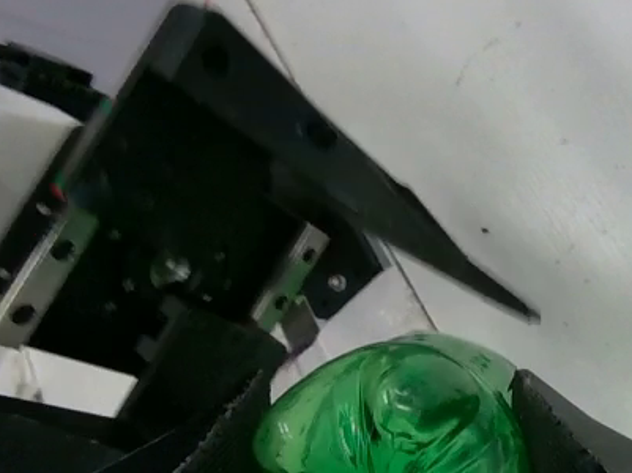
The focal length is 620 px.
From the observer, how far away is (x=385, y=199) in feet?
0.574

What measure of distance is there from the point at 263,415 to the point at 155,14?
0.635m

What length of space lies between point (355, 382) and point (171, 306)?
9.3 centimetres

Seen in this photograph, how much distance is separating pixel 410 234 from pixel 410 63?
0.336 m

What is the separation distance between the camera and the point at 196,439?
10.2 centimetres

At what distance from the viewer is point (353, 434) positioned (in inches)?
4.60

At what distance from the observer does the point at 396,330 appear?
45.2 cm

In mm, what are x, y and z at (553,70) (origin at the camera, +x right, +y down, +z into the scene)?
(156, -109, 399)

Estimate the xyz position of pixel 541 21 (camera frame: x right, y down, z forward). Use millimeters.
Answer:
(150, -144, 410)

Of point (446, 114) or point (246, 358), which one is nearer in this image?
point (246, 358)

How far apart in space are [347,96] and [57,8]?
314 mm

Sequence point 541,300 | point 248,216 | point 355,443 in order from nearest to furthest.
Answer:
point 355,443 → point 248,216 → point 541,300

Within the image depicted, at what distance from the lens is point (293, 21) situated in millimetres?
574

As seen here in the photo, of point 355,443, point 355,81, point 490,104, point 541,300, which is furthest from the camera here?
point 355,81

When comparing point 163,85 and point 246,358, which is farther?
point 246,358

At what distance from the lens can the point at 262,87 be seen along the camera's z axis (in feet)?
0.558

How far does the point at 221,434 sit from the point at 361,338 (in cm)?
37.3

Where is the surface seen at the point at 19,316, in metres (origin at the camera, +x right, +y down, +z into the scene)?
(-0.079, 0.022, 0.177)

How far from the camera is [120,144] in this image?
6.71 inches

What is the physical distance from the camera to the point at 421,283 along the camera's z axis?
446 mm

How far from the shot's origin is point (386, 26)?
501 mm

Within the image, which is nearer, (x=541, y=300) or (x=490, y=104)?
(x=541, y=300)

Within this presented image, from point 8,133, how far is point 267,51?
44.7 centimetres
